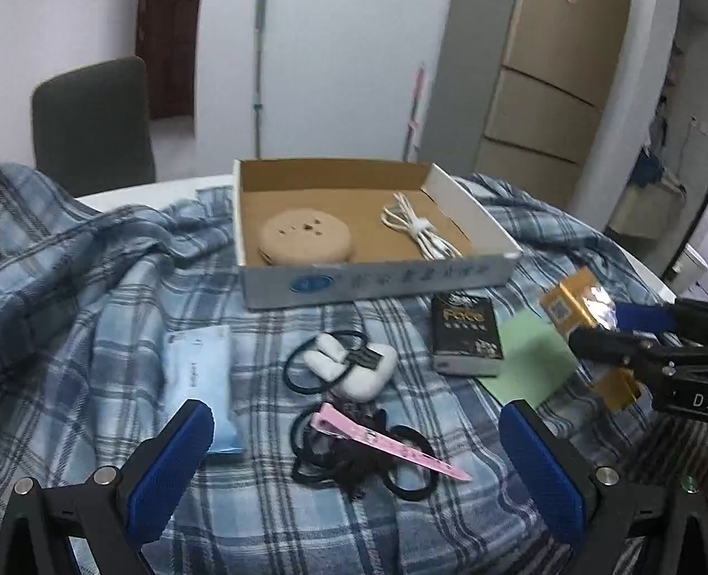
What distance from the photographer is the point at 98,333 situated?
0.174 m

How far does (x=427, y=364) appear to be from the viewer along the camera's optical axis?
22.2 centimetres

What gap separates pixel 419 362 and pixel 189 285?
0.183 meters

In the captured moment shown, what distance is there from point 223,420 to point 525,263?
13.37 inches

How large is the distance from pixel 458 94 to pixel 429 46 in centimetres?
30.4

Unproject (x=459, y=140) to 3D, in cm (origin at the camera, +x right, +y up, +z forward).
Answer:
(37.7, 53.2, 111.4)

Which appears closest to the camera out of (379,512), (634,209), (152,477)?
(152,477)

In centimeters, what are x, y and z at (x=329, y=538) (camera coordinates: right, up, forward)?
(-1.2, -11.8, 13.0)

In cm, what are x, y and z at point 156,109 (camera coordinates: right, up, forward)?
(-223.3, 204.4, 304.4)

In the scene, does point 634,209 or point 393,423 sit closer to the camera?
point 393,423

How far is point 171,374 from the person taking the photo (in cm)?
16.0

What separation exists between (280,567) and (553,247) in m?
0.425

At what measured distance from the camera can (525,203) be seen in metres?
0.401

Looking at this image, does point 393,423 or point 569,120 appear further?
point 569,120

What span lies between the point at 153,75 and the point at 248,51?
2921 mm

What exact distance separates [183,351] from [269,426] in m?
0.063

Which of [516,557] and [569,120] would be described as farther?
[569,120]

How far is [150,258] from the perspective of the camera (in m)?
0.227

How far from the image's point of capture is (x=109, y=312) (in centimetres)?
18.4

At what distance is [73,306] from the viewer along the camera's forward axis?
0.607ft

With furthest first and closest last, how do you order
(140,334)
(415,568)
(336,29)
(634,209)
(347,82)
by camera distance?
(634,209)
(347,82)
(336,29)
(140,334)
(415,568)

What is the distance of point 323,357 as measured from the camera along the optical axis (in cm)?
19.8

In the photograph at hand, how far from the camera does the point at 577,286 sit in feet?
0.574
